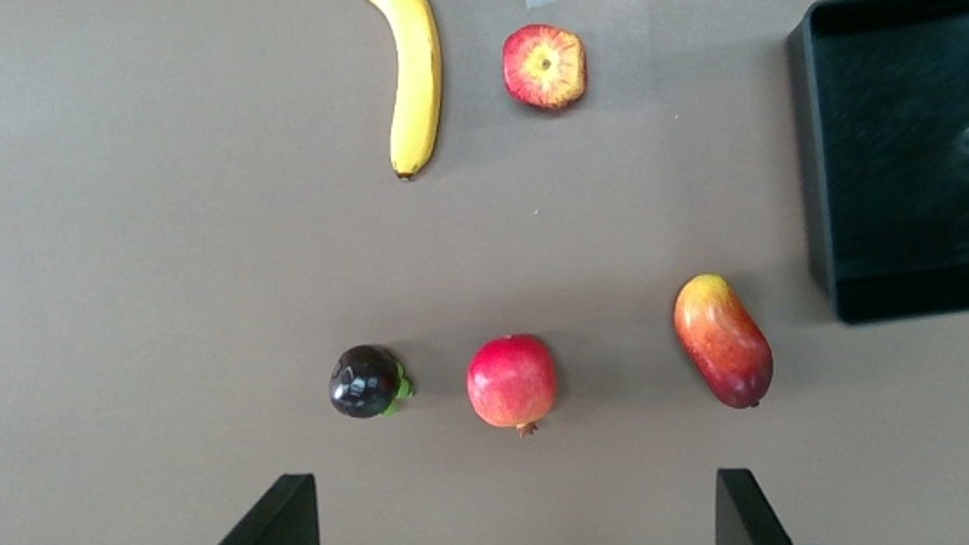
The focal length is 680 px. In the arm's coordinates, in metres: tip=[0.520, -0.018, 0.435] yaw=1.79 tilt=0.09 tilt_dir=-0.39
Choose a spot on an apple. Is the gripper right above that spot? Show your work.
Apple: pixel (545, 56)
Going straight down, the gripper lands at: (577, 222)
Offset right in the picture ~ -0.020 m
Offset up in the picture ~ 0.138 m
Picture right, in the arm's axes = (cos(yaw), sin(yaw)) = (cos(1.79), sin(1.79)) = (-0.217, 0.976)
Picture up, in the arm's axes = (-sin(yaw), cos(yaw)) = (-0.976, -0.217)
Move = offset right * picture right + offset up * picture up = -0.020 * (-0.217, 0.976) + 0.138 * (-0.976, -0.217) = (-0.130, -0.049) m
New position = tip + move = (0.520, -0.018) + (-0.130, -0.049) = (0.390, -0.067) m
Distance to move = sqrt((-0.130)**2 + (-0.049)**2) = 0.139 m
Lined up (within 0.02 m)? 0.139 >= 0.02, so no
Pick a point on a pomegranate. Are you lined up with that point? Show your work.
Pomegranate: pixel (510, 379)
Going straight down, the gripper lands at: (577, 222)
Offset right in the picture ~ -0.056 m
Offset up in the picture ~ -0.121 m
Picture right, in the arm's axes = (cos(yaw), sin(yaw)) = (cos(1.79), sin(1.79)) = (-0.217, 0.976)
Picture up, in the arm's axes = (-sin(yaw), cos(yaw)) = (-0.976, -0.217)
Move = offset right * picture right + offset up * picture up = -0.056 * (-0.217, 0.976) + (-0.121) * (-0.976, -0.217) = (0.130, -0.028) m
New position = tip + move = (0.520, -0.018) + (0.130, -0.028) = (0.650, -0.046) m
Distance to move = sqrt(0.130**2 + (-0.028)**2) = 0.133 m
Lined up (within 0.02 m)? 0.133 >= 0.02, so no
